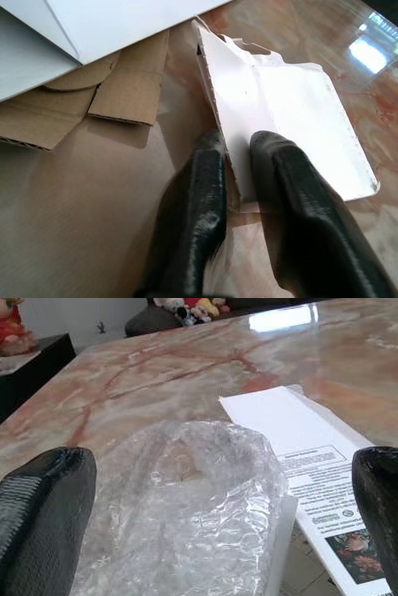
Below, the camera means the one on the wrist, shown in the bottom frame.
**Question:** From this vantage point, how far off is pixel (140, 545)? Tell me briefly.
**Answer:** About 7.8 in.

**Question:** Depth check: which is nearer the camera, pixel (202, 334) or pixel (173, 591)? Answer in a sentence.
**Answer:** Pixel (173, 591) is nearer.

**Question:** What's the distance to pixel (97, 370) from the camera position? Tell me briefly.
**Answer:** About 27.3 in from the camera.

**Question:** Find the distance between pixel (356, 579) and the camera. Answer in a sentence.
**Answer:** I'd estimate 6.2 in.

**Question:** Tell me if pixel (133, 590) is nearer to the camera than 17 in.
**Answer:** yes

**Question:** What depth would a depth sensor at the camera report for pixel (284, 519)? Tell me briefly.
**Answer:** 7.5 in from the camera.

